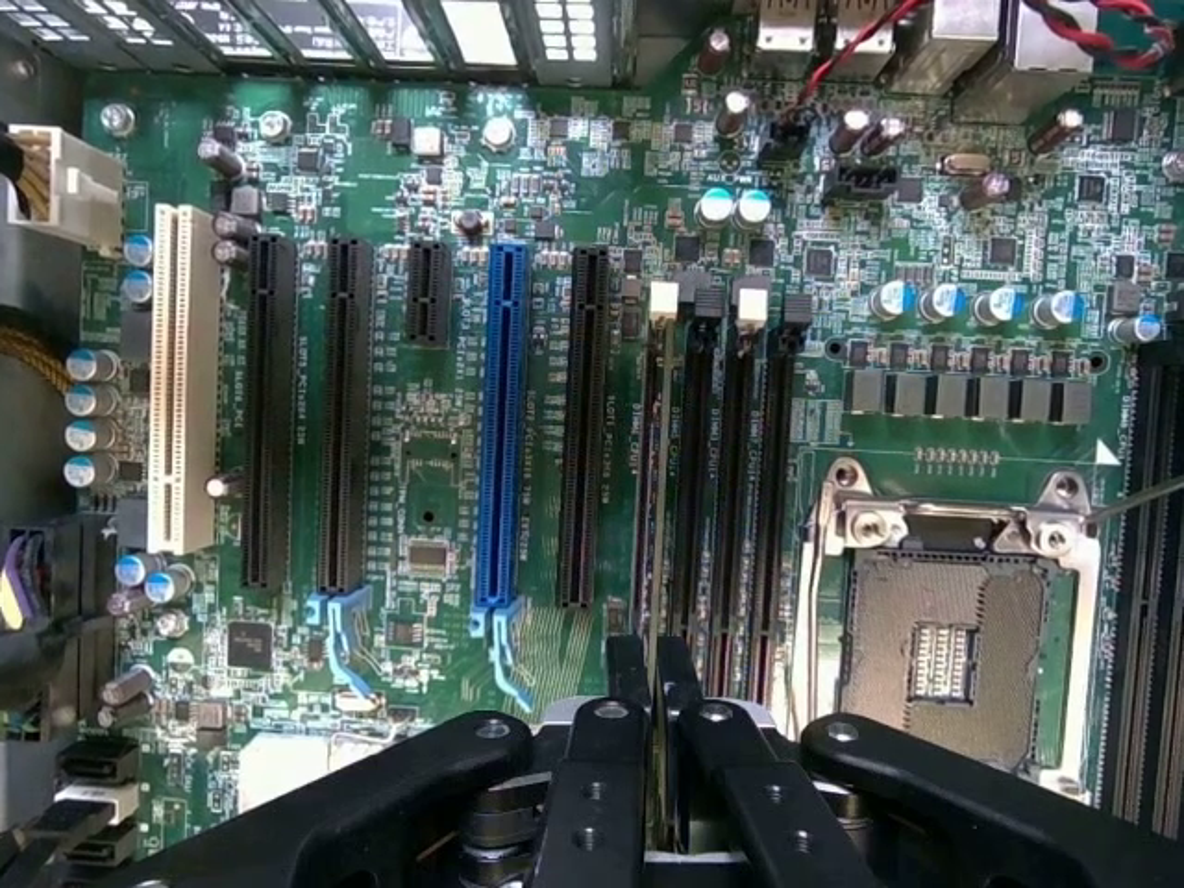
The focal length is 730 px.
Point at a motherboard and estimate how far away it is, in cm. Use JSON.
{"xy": [494, 380], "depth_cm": 18.0}
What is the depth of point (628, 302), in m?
0.187
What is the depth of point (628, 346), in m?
0.187
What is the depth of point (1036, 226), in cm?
18.2
